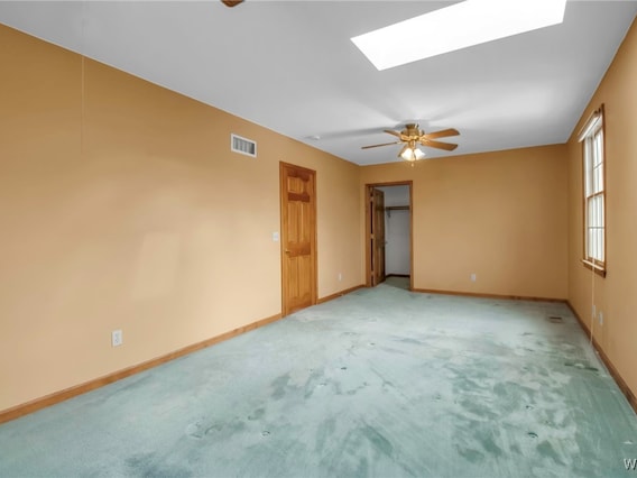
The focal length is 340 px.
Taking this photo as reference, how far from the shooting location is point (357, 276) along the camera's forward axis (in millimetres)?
6732

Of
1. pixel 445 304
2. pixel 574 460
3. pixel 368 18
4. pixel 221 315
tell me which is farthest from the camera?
pixel 445 304

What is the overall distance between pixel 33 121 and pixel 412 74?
2.82m

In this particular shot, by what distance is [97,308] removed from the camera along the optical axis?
2.71m

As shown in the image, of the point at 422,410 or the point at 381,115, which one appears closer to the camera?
the point at 422,410

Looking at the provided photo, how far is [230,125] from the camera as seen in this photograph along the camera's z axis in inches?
154

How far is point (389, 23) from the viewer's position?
215 cm

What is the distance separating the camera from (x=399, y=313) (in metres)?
4.79

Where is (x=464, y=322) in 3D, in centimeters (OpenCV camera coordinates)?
(186, 106, 425)

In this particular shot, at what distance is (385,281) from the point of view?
7736mm

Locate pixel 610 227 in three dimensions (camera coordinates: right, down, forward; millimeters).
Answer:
(2373, -95, 2674)

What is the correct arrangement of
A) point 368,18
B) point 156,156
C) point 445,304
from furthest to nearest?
point 445,304 > point 156,156 > point 368,18

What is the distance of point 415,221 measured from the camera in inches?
250

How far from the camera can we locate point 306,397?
7.98 feet

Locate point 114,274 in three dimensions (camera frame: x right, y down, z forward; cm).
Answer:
(-163, 29, 282)

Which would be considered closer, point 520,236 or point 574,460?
point 574,460

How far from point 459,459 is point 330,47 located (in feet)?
8.86

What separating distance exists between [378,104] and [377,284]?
440 centimetres

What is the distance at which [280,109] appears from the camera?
12.3ft

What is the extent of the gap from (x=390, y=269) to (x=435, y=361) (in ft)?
18.8

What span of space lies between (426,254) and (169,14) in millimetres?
5345

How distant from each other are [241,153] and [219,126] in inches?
16.2

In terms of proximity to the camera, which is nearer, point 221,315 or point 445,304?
point 221,315
